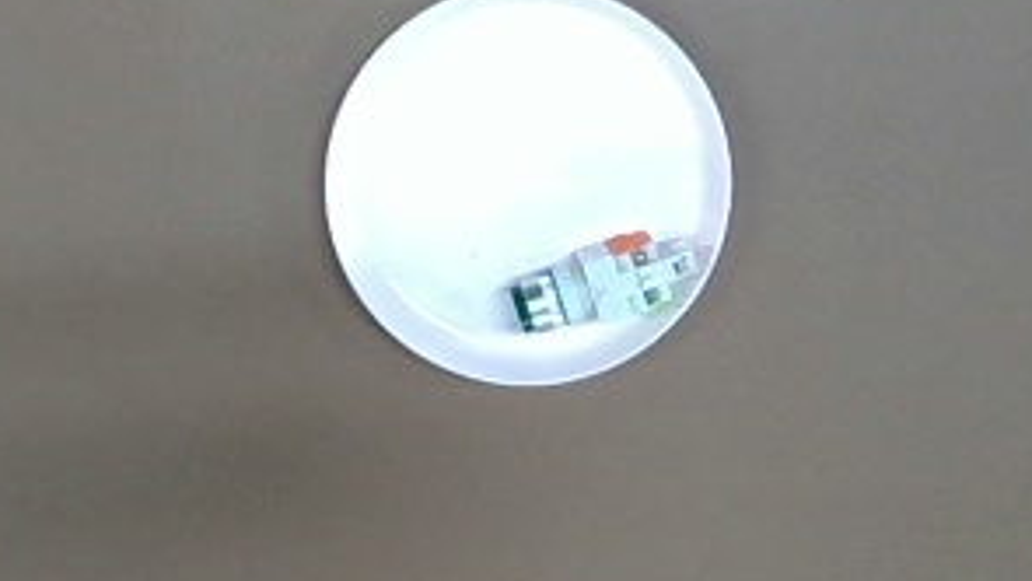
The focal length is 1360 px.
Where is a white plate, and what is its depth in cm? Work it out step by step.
Pixel: (529, 120)
Endpoints: (327, 183), (729, 183)
Apparent span = 729 - 327 = 402 px
Physical span ~ 18.4 cm
Depth = focal length * physical span / apparent span = 1360 * 18.4 / 402 = 62.2 cm
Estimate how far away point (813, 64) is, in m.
0.62
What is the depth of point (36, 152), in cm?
63.8
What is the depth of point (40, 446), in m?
0.65
